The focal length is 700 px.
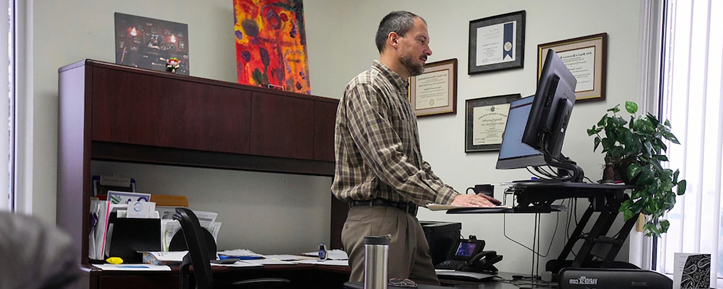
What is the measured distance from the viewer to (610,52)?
3416 mm

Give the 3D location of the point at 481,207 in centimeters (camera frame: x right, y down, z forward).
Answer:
(37, 19, 214)

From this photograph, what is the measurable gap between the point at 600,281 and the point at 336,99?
2500 mm

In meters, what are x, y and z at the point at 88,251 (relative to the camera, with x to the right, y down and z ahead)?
(-1.29, 0.51, 3.37)

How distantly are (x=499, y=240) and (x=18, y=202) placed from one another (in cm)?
250

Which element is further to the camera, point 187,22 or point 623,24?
point 187,22

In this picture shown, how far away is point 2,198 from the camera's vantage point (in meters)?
3.56

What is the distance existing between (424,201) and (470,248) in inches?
46.3

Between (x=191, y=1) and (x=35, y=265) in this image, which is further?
(x=191, y=1)

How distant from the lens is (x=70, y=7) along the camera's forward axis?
12.2 feet

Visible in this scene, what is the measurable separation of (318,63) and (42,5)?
175 centimetres

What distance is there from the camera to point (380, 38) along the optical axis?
278cm

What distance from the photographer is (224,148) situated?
386cm

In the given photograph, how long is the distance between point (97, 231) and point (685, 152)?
9.15 ft

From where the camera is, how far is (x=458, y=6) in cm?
415

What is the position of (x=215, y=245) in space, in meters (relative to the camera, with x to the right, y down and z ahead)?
(-0.78, 0.54, 3.82)

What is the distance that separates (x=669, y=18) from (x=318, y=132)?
6.75 ft

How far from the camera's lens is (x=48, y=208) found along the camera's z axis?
3.62 metres

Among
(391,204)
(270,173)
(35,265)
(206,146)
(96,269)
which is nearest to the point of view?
(35,265)

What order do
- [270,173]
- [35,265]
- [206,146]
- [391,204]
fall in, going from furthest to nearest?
[270,173], [206,146], [391,204], [35,265]

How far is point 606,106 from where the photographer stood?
11.2 feet

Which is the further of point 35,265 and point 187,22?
point 187,22

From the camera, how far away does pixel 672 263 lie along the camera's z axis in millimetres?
3204
